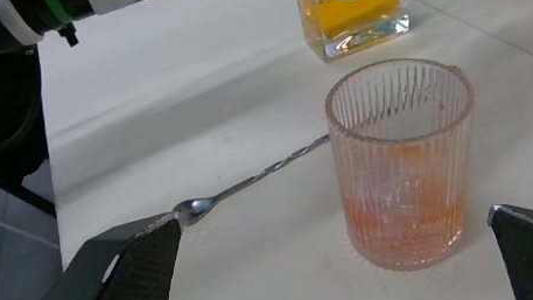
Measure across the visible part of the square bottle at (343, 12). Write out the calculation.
True size ≈ 9.8 cm
Opposite edges: (300, 16), (407, 7)
Size in pixels = √((407 - 300)² + (16 - 7)²) = 107 px
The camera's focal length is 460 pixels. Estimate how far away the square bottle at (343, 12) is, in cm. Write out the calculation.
Distance = focal length · true size / size in pixels = 460 · 9.8 / 107 = 42.1 cm
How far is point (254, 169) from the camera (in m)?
0.339
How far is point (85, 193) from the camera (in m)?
0.357
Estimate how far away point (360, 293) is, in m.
0.253
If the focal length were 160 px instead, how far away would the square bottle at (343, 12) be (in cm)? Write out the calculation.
Distance = focal length · true size / size in pixels = 160 · 9.8 / 107 = 14.7 cm
